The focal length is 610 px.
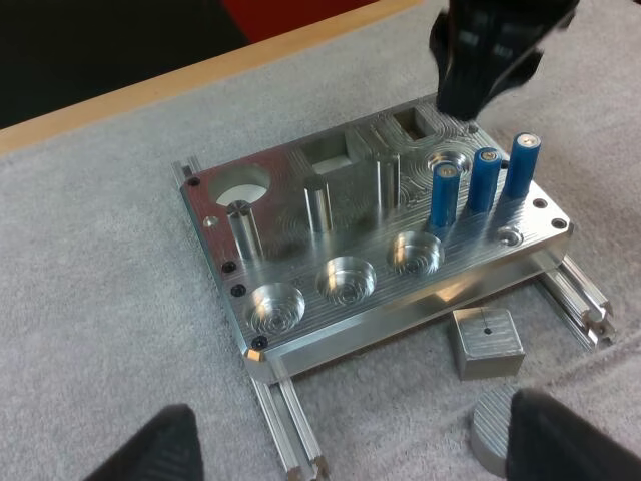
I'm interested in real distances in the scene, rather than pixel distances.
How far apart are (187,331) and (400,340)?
161mm

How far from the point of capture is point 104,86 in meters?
0.89

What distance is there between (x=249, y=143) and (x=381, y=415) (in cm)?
30.9

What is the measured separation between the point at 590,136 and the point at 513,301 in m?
0.21

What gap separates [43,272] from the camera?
51.4 cm

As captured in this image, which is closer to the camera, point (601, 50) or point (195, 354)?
point (195, 354)

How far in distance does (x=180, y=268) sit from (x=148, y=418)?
5.12 inches

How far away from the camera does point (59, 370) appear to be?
1.482 feet

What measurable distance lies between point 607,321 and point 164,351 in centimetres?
31.9

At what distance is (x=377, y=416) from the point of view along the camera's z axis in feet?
1.34

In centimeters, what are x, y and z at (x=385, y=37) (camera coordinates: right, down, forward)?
(5.9, -24.4, 70.0)

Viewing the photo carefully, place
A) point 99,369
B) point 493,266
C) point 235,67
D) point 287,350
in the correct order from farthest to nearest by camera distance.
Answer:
point 235,67, point 99,369, point 493,266, point 287,350

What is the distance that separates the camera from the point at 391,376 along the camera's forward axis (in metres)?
0.43

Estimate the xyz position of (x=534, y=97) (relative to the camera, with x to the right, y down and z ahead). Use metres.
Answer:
(0.199, -0.153, 0.609)

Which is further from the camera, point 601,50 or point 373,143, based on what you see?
point 601,50

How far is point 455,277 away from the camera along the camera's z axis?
0.41 meters

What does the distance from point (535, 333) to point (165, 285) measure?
28.7 centimetres

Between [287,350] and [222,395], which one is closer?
[287,350]

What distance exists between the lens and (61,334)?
47.2 cm

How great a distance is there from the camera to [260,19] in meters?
1.04

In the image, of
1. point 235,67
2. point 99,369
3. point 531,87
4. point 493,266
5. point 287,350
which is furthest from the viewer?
point 235,67

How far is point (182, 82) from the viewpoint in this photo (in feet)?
2.21

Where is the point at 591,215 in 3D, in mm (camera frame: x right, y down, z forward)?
(212, -29, 506)
